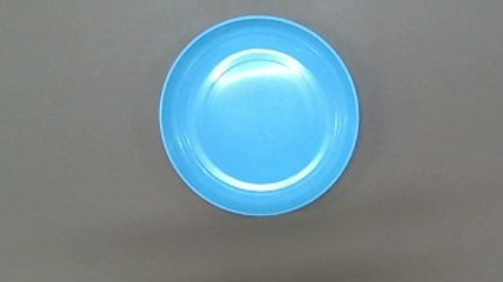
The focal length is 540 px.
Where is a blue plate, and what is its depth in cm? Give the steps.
Location: (260, 113)
Opposite edges: (160, 115), (359, 115)
Span in pixels = 359 - 160 = 199 px
True span ≈ 19.7 cm
Distance from the camera = focal length × true span / span in pixels = 540 × 19.7 / 199 = 53.5 cm
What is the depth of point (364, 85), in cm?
55.4
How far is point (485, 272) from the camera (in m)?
0.590
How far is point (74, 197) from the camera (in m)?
0.563
